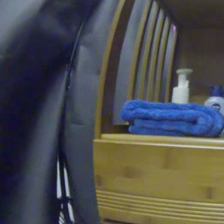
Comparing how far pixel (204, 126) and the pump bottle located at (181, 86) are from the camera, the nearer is pixel (204, 126).
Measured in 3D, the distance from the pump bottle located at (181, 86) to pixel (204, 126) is 10.8 inches.
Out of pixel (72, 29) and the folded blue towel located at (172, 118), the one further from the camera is pixel (72, 29).
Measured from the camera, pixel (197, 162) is 12.3 inches away.
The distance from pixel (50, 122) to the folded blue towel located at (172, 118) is 20.7 inches.
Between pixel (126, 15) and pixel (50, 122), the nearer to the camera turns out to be pixel (126, 15).
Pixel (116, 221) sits 14.8 inches from the camera.
